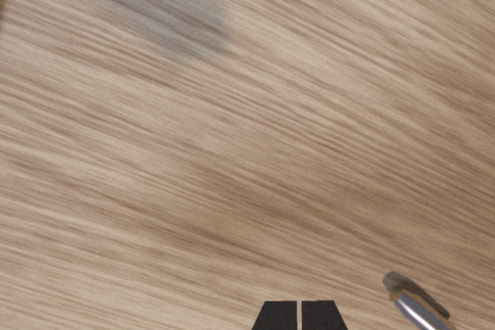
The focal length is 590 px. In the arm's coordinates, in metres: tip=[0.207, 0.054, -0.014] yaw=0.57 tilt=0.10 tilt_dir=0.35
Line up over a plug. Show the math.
Plug: pixel (425, 318)
Spot straight below the gripper: (279, 182)
Gap right in the image ≈ 0.047 m
Gap up in the image ≈ -0.050 m
Image right, in the arm's axes = (cos(yaw), sin(yaw)) = (cos(0.57), sin(0.57)) = (0.842, 0.540)
Image up, in the arm's axes = (-sin(yaw), cos(yaw)) = (-0.540, 0.842)
Move = gap right × image right + gap up × image up = 0.047 × (0.842, 0.540) + (-0.050) × (-0.540, 0.842) = (0.067, -0.017) m
Target = tip + move = (0.207, 0.054) + (0.067, -0.017) = (0.274, 0.037) m
Distance to move = √(0.067² + (-0.017)²) = 0.069 m
Lined up before the move (within 0.02 m)? 0.069 ≥ 0.02, so no
